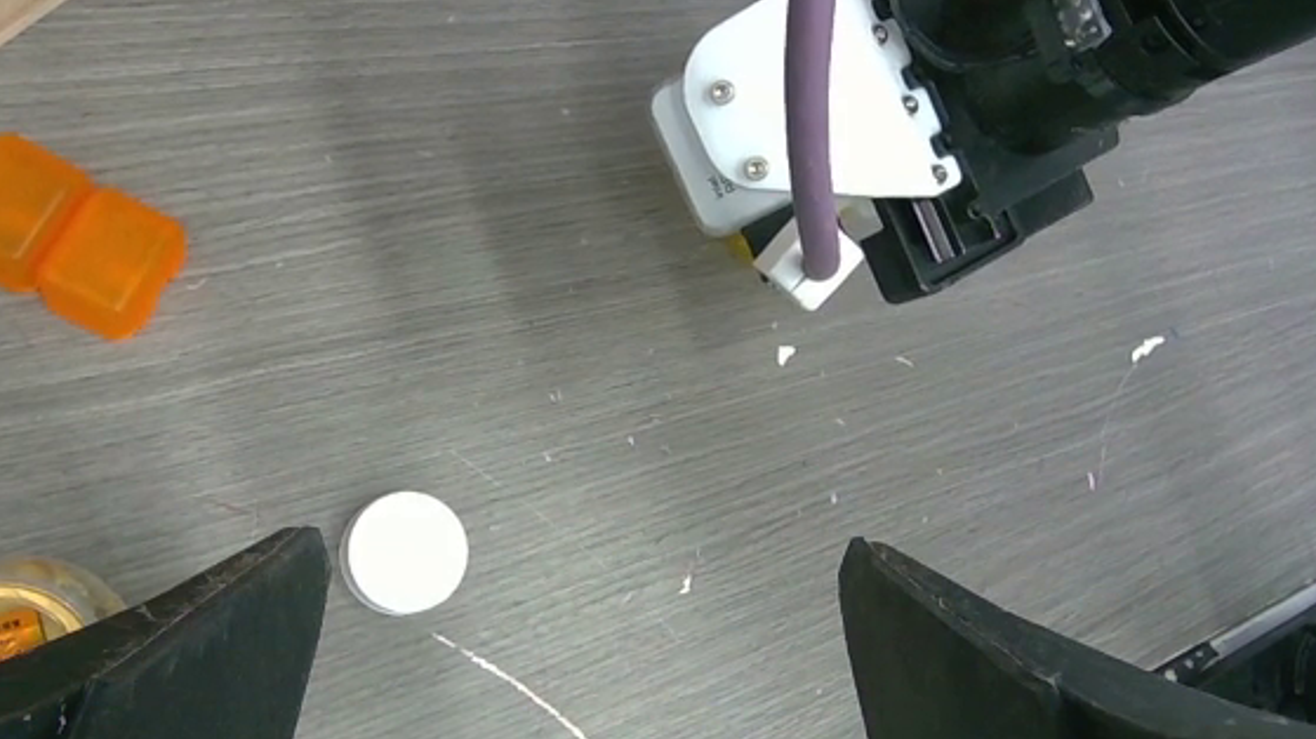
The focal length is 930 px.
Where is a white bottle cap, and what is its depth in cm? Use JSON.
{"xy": [401, 554], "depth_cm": 29.3}
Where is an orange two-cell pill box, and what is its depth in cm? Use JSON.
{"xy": [24, 220], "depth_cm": 25.3}
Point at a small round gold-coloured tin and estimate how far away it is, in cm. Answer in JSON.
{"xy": [20, 606], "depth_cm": 18.9}
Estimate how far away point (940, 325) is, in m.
0.422
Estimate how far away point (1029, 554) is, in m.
0.423
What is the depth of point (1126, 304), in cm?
48.1
